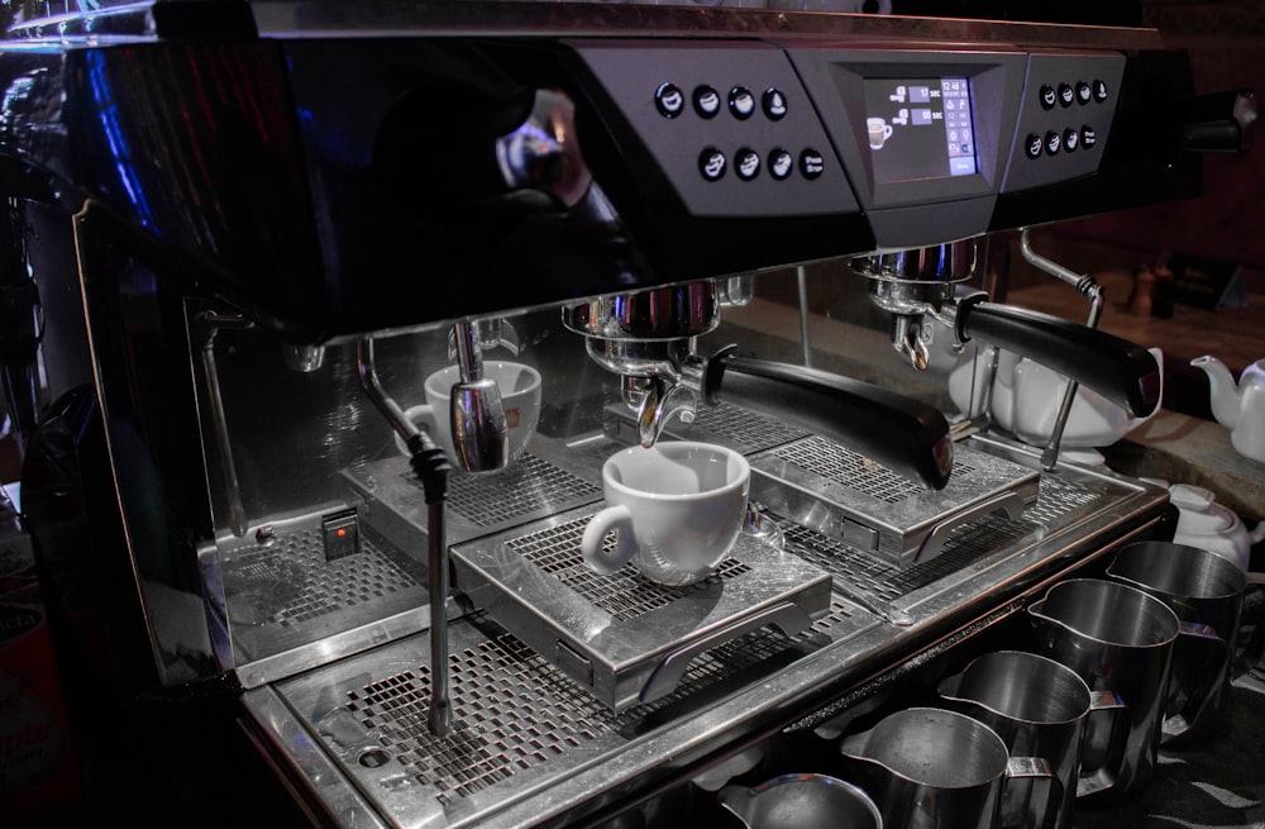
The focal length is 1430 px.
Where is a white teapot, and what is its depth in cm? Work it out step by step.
Position in the image: (1040, 400)
Edges: (949, 377), (1139, 425)
Size in pixels = √((1139 - 949)² + (425 - 377)²) = 196 px
True size ≈ 18.8 cm
Depth = focal length × true size / size in pixels = 1430 × 18.8 / 196 = 137.2 cm
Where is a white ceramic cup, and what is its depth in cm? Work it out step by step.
Position in the image: (669, 510)
Edges: (585, 556), (750, 467)
Size in pixels = √((750 - 585)² + (556 - 467)²) = 187 px
True size ≈ 11.5 cm
Depth = focal length × true size / size in pixels = 1430 × 11.5 / 187 = 87.9 cm
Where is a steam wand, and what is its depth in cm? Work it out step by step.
Position in the image: (435, 530)
Edges: (367, 337), (447, 732)
Size in pixels = √((447 - 367)² + (732 - 337)²) = 403 px
True size ≈ 21.1 cm
Depth = focal length × true size / size in pixels = 1430 × 21.1 / 403 = 74.9 cm
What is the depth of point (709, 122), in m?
0.705
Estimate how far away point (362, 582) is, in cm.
96.2
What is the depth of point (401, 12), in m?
0.638
